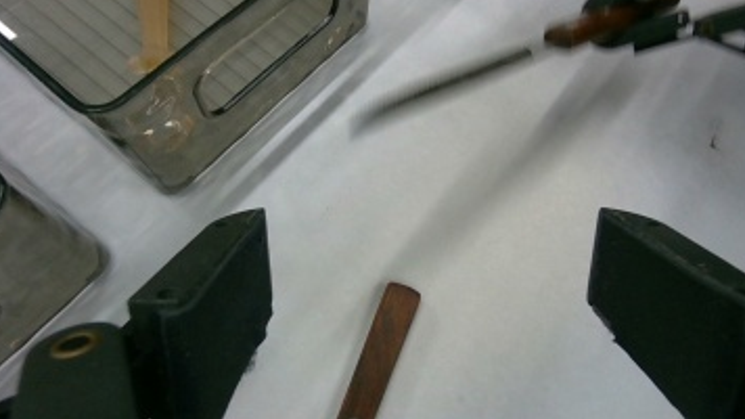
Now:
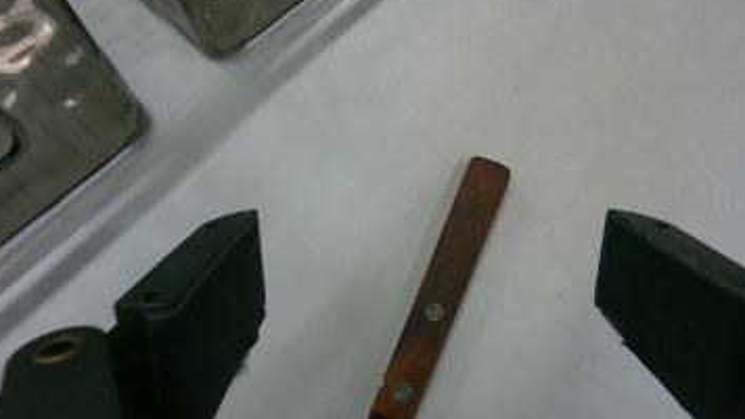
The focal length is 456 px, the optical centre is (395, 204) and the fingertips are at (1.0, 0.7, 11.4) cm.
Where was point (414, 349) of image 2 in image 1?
out of view
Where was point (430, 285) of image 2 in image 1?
[350, 402]
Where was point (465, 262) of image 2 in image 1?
[380, 380]
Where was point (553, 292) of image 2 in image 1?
[455, 396]
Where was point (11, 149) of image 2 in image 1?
out of view
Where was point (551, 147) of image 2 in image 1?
[457, 267]
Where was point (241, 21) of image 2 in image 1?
[188, 165]
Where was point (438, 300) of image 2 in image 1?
[357, 415]
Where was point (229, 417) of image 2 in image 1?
out of view
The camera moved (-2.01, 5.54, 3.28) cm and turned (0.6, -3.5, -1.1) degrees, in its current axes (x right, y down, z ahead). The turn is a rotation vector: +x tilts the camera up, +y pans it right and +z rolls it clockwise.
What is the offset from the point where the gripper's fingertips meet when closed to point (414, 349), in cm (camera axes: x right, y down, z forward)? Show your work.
In image 1: out of view, so can't triangulate
Depth ≈ 14.5 cm
Right of the camera = (x − centre x) × depth ÷ focal length = (414 − 395) × 14.5 ÷ 456 = 0.6 cm
Down from the camera = (y − centre y) × depth ÷ focal length = (349 − 204) × 14.5 ÷ 456 = 4.6 cm
Offset = (right, down, depth) − fingertips = (0.6, 4.6, 14.5) − (1.0, 0.7, 11.4) = (-0.4, 3.9, 3.1) cm
Would the fingertips close on that exact spot? no
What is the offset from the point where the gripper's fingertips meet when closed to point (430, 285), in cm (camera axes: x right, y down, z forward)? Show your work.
In image 1: (350, 402)
Lens distortion: small
Without the rotation = (350, 402) rotated by (-0.6, 3.5, 1.1) degrees = (374, 406)
Parallax in y = 406 − 285 = 121 px
Pixels from centre = 406 − 204 = 202 px
Depth = (focal length × move down − pixels from centre × move ahead) ÷ parallax = (456 × 5.54 − 202 × 3.28) ÷ 121 = (2526.24 − 662.56) ÷ 121 = 1863.68 ÷ 121 = 15.4 cm
Right of the camera = (x − centre x) × depth ÷ focal length = (430 − 395) × 15.4 ÷ 456 = 1.2 cm
Down from the camera = (y − centre y) × depth ÷ focal length = (285 − 204) × 15.4 ÷ 456 = 2.7 cm
Offset = (right, down, depth) − fingertips = (1.2, 2.7, 15.4) − (1.0, 0.7, 11.4) = (0.2, 2.0, 4.0) cm
Would the fingertips close on that exact spot? no
